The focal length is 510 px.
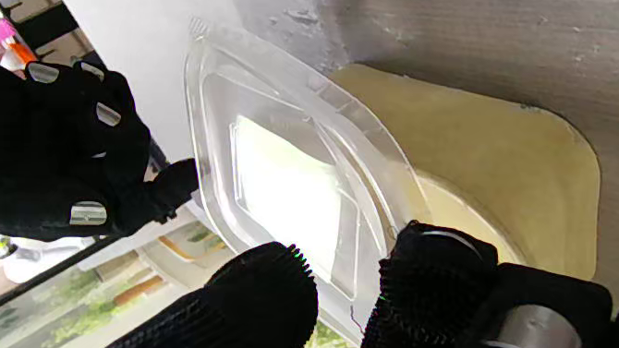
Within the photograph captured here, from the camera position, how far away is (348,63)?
0.26 metres

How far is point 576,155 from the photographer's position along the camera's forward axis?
164 mm

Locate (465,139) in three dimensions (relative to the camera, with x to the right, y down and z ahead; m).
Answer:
(0.053, -0.011, 0.169)

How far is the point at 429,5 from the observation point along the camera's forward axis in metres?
0.19

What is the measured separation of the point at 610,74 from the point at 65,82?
24.5 centimetres

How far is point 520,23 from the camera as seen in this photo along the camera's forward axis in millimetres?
164

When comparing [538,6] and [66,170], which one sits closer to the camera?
[538,6]

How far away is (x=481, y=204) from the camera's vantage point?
0.482ft

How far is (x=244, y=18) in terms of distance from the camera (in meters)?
0.33

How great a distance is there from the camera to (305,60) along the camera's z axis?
29.6 centimetres

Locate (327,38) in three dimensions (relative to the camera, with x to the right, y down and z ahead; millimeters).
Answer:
(10, -69, 263)

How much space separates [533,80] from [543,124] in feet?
0.05

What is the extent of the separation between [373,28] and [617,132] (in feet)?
0.37

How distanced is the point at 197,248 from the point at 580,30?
78.1cm

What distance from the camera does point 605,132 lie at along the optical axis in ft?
0.53

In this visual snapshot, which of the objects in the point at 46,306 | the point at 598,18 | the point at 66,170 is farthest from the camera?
the point at 46,306

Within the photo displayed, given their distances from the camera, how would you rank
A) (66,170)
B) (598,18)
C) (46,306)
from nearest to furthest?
(598,18), (66,170), (46,306)

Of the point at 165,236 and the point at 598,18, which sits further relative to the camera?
the point at 165,236

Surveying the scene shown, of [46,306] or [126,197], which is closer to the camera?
[126,197]

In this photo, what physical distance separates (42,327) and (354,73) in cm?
78.2

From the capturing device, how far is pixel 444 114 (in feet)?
0.61

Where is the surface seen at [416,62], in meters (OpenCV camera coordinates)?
(0.047, -0.048, 0.218)

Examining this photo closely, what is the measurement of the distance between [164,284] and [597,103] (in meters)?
0.73
